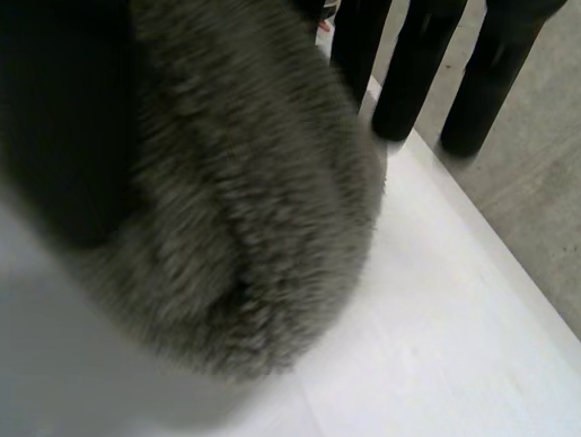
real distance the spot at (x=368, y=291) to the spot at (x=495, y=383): 106 mm
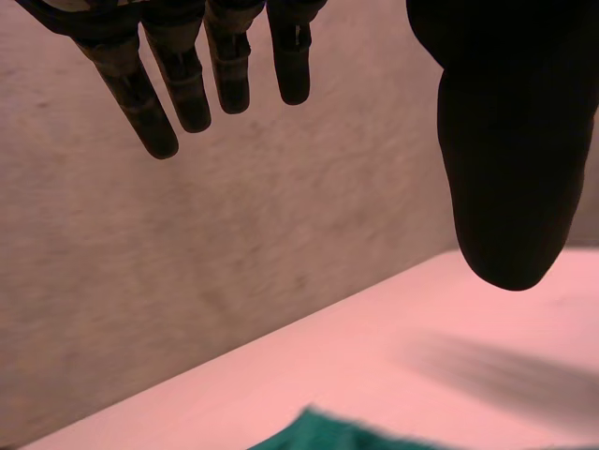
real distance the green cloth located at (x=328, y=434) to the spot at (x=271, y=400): 130 mm
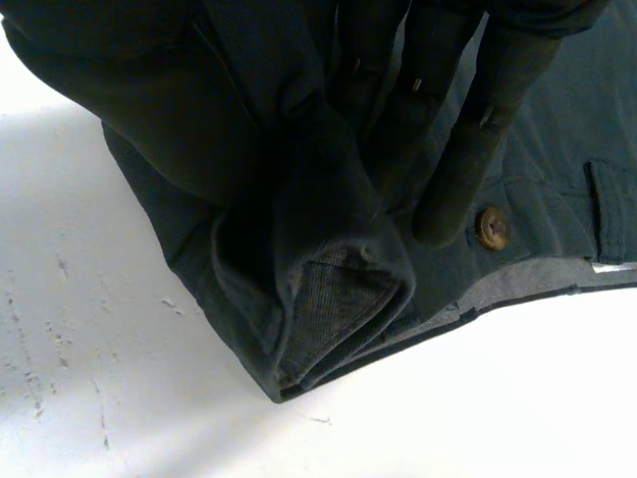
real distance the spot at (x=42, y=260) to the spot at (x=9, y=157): 32 mm
